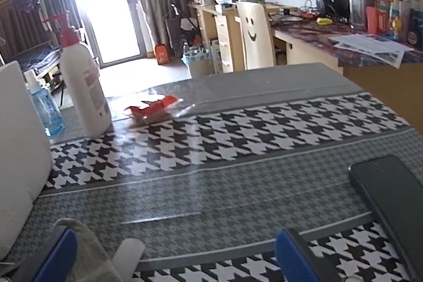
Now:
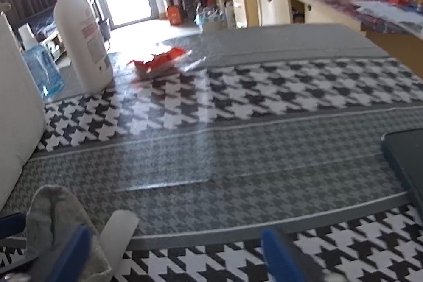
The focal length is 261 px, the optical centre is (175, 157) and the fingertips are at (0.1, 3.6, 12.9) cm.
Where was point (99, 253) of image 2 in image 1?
[114, 272]
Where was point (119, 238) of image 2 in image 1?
[129, 261]
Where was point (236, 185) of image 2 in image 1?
[224, 215]
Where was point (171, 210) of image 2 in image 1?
[171, 237]
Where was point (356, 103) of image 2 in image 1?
[328, 139]
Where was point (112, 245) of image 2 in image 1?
[123, 266]
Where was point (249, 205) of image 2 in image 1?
[235, 231]
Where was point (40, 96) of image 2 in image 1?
[48, 139]
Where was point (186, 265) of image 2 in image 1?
[186, 280]
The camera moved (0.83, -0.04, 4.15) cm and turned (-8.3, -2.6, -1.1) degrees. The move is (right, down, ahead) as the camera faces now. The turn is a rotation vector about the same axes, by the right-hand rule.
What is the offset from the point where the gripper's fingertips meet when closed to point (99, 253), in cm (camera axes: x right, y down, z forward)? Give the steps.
Match in image 1: (114, 272)
Lens distortion: significant, but it mostly cancels in the depth
With the camera's turn undone = (114, 272) rotated by (8.3, 2.6, 1.1) degrees = (127, 227)
Disparity in x = 127 - 99 = 28 px
Pixels from centre = 127 - 175 = -48 px
Depth = (focal length * move right - pixels from centre * move ahead) / disparity = (261 * 0.83 - (-48) * 4.15) / 28 = (216.63 - (-199.2)) / 28 = 415.83 / 28 = 14.9 cm
Right of the camera: about -4.7 cm
Down from the camera: about 6.0 cm
From the fingertips = (right, down, depth) - fingertips = (-4.7, 6.0, 14.9) - (0.1, 3.6, 12.9) = (-4.8, 2.4, 2.0) cm
Between the fingers? no
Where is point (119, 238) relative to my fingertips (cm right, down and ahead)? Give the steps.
Match in image 1: (129, 261)
Lens distortion: small
With the camera's turn undone = (129, 261) rotated by (8.3, 2.6, 1.1) degrees = (141, 218)
Disparity in x = 141 - 119 = 22 px
Pixels from centre = 141 - 175 = -34 px
Depth = (focal length * move right - pixels from centre * move ahead) / disparity = (261 * 0.83 - (-34) * 4.15) / 22 = (216.63 - (-141.1)) / 22 = 357.73 / 22 = 16.3 cm
Right of the camera: about -3.7 cm
Down from the camera: about 5.3 cm
From the fingertips = (right, down, depth) - fingertips = (-3.7, 5.3, 16.3) - (0.1, 3.6, 12.9) = (-3.8, 1.7, 3.4) cm
Between the fingers? no
